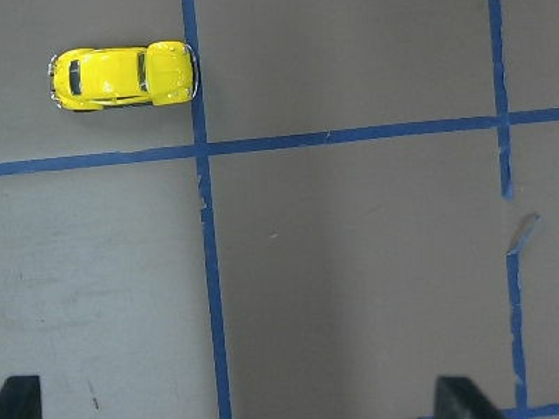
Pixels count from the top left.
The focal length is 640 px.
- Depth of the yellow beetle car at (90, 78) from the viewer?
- About 462 millimetres
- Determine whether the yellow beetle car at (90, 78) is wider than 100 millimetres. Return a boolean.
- False
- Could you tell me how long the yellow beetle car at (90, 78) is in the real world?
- About 108 millimetres
